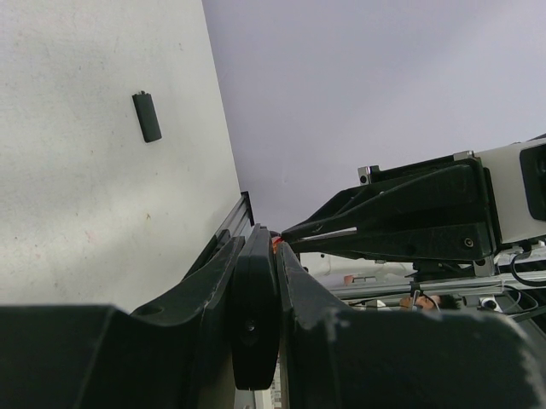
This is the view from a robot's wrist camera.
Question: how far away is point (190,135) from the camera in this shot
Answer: 54.4 cm.

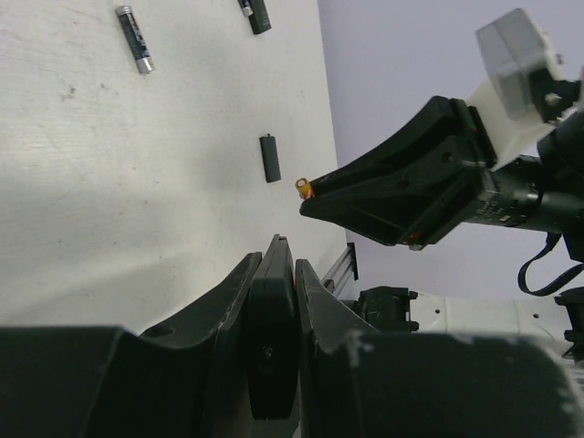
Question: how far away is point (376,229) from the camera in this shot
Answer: 27.6 cm.

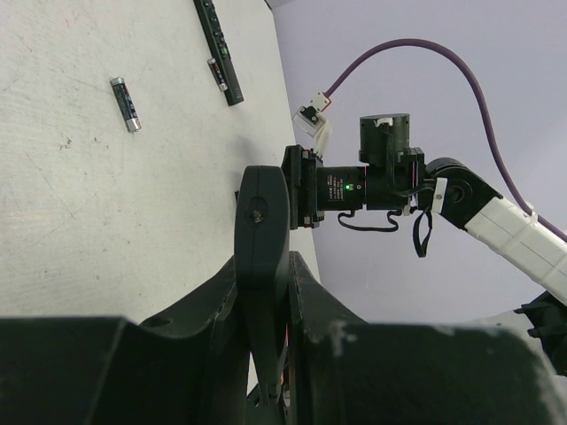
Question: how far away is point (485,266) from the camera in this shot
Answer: 73.0 cm.

